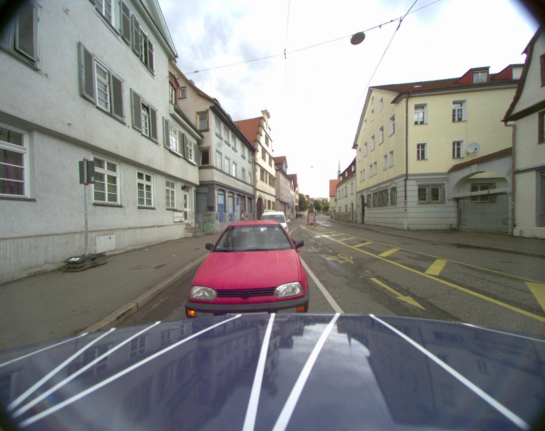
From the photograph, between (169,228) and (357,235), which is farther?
(357,235)

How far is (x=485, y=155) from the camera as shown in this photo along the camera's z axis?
1453 cm

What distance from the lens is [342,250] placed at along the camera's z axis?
336 inches

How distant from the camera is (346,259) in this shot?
6.77 meters

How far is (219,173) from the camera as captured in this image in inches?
598

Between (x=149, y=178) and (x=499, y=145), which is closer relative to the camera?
(x=149, y=178)

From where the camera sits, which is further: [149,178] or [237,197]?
[237,197]

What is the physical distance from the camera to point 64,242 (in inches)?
203

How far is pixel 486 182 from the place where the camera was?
1479 cm

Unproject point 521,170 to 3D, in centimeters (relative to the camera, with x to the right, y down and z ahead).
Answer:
(1329, -251, 1026)

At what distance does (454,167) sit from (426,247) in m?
10.1

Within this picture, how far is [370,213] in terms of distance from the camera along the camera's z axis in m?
22.7

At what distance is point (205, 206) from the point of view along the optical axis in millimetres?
14380

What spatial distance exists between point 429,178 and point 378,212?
19.3 ft

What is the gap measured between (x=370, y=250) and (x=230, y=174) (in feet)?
43.1

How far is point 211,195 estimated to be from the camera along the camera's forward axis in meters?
14.2

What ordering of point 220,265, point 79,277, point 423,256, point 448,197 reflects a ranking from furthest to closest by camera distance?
point 448,197 > point 423,256 > point 79,277 > point 220,265

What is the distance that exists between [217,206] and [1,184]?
34.0 feet

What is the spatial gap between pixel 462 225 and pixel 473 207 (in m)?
1.63

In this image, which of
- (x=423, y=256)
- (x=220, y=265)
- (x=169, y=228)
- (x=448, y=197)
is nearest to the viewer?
(x=220, y=265)

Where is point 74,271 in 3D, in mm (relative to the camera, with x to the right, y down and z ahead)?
(-5053, 1349, 4846)

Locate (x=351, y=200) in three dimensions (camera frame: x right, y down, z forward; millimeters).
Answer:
(12389, -2707, 30433)

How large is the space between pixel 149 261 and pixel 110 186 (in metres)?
3.16
